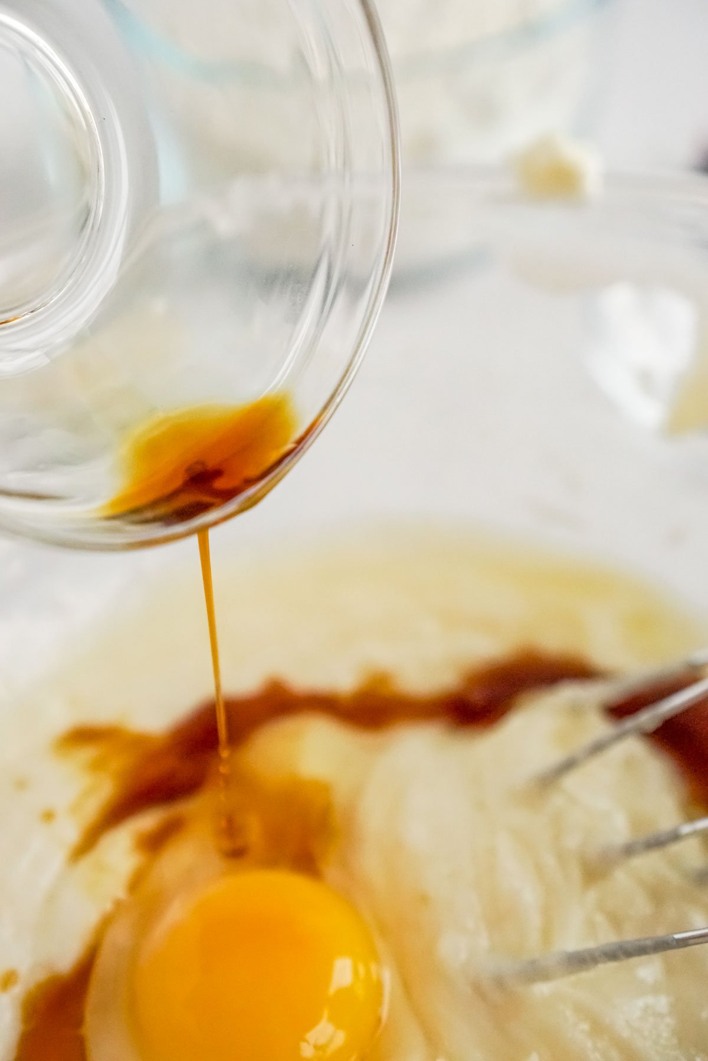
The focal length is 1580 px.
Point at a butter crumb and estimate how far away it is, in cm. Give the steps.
Pixel: (559, 169)
Edges: (513, 164), (601, 173)
Apparent size = sqrt((601 - 513)^2 + (173 - 164)^2) = 88 px
Actual size: about 2.0 cm
Depth = focal length * actual size / apparent size = 1580 * 2.0 / 88 = 35.9 cm
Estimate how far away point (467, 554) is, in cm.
36.0
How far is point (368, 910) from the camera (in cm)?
29.7
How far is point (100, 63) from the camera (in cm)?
27.6
